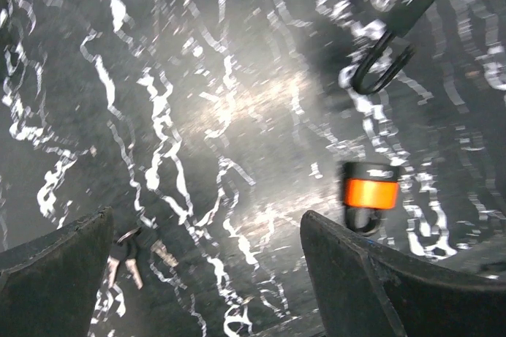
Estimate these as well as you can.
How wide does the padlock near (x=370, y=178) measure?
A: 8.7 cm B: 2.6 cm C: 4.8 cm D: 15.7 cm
C: 4.8 cm
